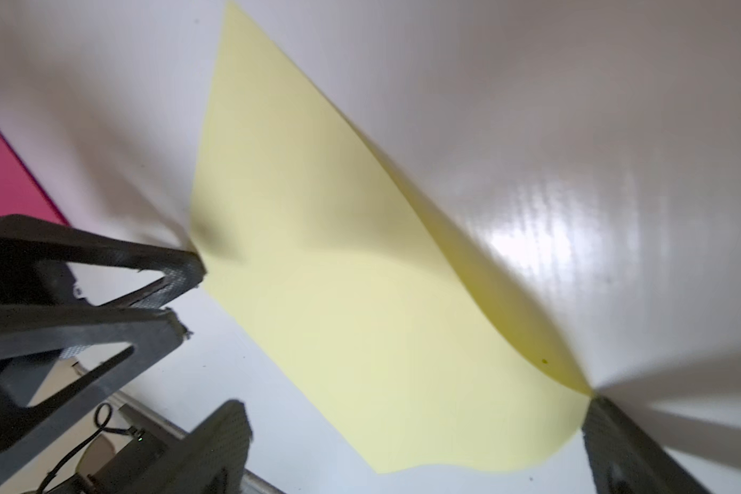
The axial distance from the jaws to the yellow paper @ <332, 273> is 3.7 cm.
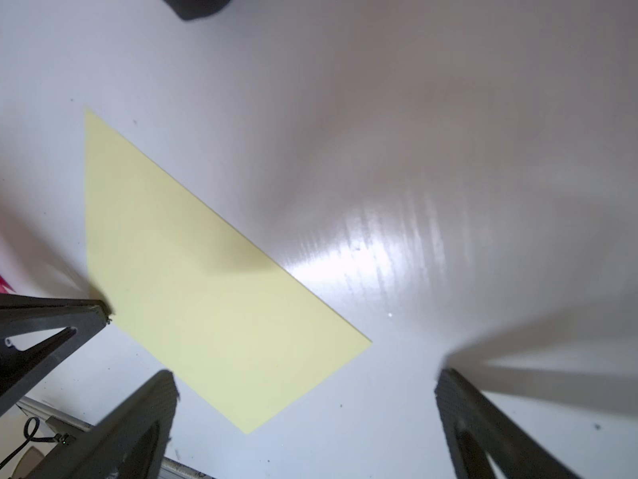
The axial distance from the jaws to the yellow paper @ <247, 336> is 3.3 cm.
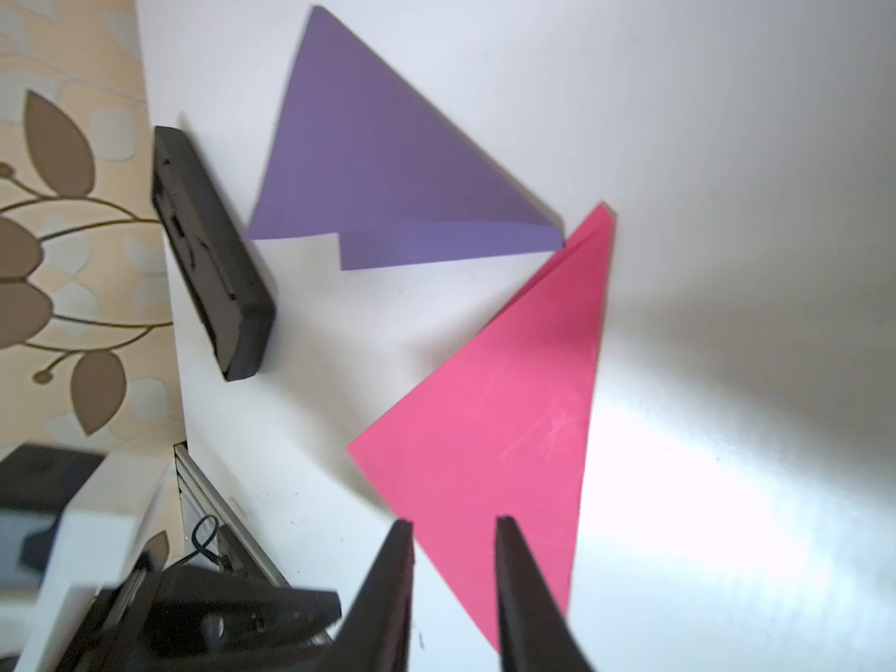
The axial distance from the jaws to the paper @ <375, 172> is 14.2 cm.
